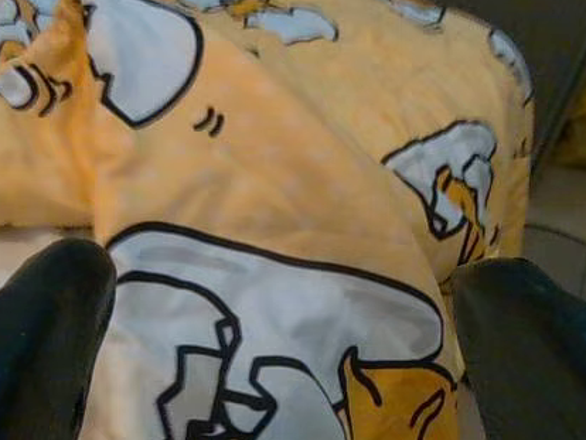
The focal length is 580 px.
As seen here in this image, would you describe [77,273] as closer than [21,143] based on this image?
Yes

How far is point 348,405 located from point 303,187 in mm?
144

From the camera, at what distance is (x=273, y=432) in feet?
1.039

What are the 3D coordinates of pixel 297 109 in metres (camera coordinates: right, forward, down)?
(0.003, 0.389, -0.073)

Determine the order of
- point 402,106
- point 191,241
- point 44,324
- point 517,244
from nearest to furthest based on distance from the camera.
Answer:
point 44,324 < point 191,241 < point 402,106 < point 517,244

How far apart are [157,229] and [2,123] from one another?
0.439ft

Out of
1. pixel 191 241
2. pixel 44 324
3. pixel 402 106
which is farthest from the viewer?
pixel 402 106

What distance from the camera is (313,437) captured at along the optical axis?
340 millimetres

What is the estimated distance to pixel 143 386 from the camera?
276 millimetres

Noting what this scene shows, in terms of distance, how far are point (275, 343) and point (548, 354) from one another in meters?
0.273

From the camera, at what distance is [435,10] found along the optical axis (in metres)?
0.842

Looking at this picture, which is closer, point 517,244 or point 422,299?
point 422,299

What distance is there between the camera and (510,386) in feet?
0.289

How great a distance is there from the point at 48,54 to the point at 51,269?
0.391 meters

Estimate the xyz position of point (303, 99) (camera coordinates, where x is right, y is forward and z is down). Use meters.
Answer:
(0.006, 0.396, -0.081)

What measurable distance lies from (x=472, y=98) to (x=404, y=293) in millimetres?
336

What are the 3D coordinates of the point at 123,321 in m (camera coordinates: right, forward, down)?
(-0.085, 0.285, 0.052)

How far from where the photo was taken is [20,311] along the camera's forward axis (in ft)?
0.232

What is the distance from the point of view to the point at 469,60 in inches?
28.55

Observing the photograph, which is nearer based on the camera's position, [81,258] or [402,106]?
[81,258]

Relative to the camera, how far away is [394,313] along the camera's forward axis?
0.403m

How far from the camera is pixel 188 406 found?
286 mm

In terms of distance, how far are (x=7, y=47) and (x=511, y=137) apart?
0.575 meters
